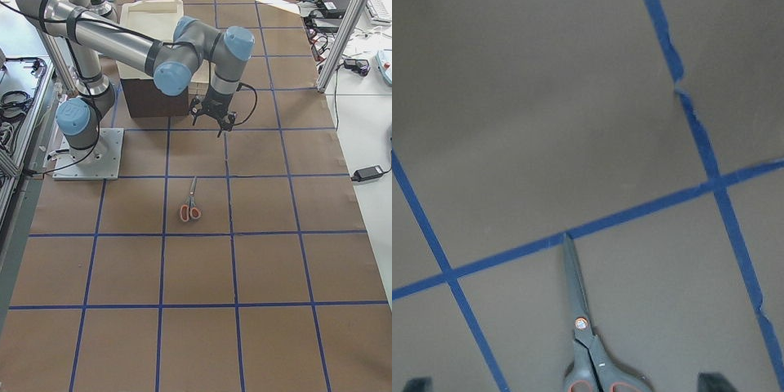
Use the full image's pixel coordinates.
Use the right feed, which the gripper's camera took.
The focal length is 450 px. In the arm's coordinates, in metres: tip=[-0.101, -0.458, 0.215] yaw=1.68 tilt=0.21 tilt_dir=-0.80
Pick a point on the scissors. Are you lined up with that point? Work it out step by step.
Scissors: at (596, 365)
Going straight down, the gripper lands at: (590, 233)
Gap right in the image ≈ 0.006 m
Gap up in the image ≈ -0.118 m
Image right, in the arm's axes = (cos(yaw), sin(yaw)) = (cos(1.68), sin(1.68)) = (-0.109, 0.994)
Image up, in the arm's axes = (-sin(yaw), cos(yaw)) = (-0.994, -0.109)
Move = gap right · image right + gap up · image up = 0.006 · (-0.109, 0.994) + (-0.118) · (-0.994, -0.109) = (0.117, 0.019) m
Goal = tip + move = (-0.101, -0.458) + (0.117, 0.019) = (0.016, -0.439) m
Distance to move = √(0.117² + 0.019²) = 0.119 m
Lined up (within 0.02 m)? 0.119 ≥ 0.02, so no
